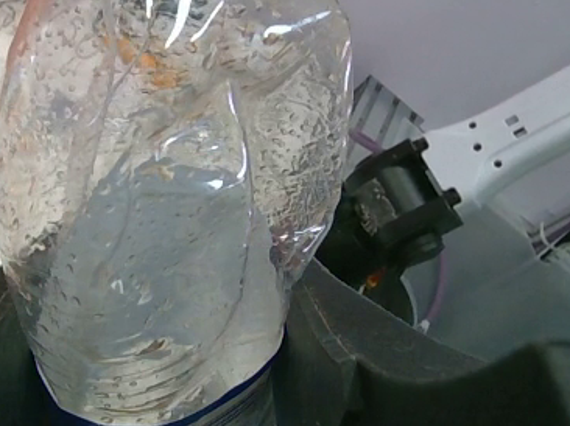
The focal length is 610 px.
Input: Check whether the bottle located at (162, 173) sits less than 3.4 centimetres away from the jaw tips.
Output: Nope.
